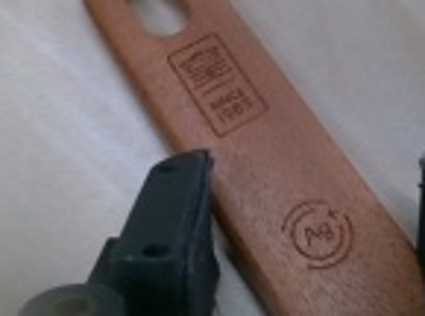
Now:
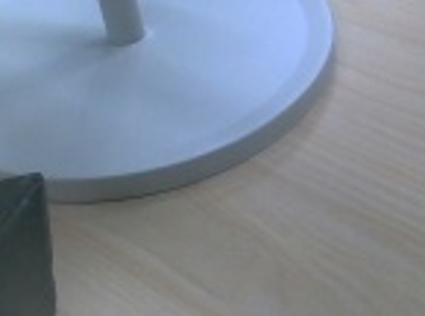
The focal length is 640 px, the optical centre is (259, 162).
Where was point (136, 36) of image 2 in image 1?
out of view
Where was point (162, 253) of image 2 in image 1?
out of view
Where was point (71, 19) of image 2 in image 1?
out of view
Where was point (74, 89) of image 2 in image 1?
out of view
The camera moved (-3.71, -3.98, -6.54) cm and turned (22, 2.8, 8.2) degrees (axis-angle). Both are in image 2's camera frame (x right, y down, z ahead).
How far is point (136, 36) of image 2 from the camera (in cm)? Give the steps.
Match in image 1: out of view, so can't triangulate
Estimated depth ≈ 31.9 cm
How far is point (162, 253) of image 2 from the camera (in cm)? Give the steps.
Match in image 1: out of view, so can't triangulate
Estimated depth ≈ 23.5 cm
